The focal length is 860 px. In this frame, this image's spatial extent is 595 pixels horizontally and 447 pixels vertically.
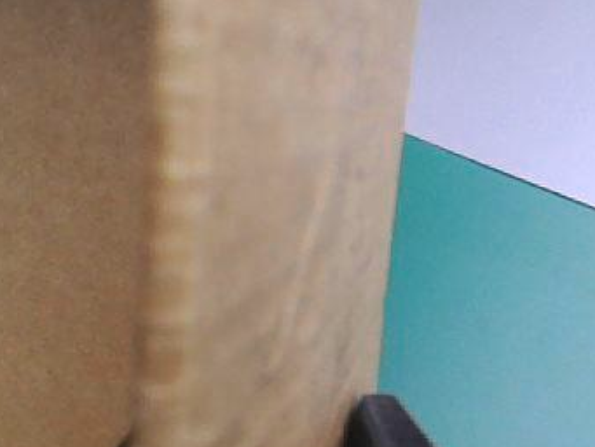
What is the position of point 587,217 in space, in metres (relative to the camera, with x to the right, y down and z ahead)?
(0.172, -0.004, 0.521)

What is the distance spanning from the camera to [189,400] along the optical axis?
0.065 meters

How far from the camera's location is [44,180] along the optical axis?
0.161 metres

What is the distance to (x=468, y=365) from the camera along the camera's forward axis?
476mm

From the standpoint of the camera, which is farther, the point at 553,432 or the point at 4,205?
the point at 553,432

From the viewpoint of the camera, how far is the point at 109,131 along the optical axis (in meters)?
0.156

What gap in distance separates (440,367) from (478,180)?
13.2 centimetres

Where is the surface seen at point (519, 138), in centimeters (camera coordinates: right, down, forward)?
(14.3, -5.5, 56.5)

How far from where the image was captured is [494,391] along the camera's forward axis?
46.6cm

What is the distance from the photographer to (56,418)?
0.169m

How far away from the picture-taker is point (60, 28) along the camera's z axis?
0.505ft

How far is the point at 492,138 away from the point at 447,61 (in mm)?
79

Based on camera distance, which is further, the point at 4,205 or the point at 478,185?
the point at 478,185

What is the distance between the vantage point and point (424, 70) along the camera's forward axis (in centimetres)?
61.4

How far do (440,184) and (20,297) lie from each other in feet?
1.353

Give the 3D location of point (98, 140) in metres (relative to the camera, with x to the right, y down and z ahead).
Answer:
(-0.036, -0.015, 0.157)

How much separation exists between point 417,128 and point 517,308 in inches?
5.86

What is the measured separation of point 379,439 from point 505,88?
0.520 m

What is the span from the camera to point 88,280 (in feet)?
0.534

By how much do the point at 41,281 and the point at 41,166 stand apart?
2.2 cm
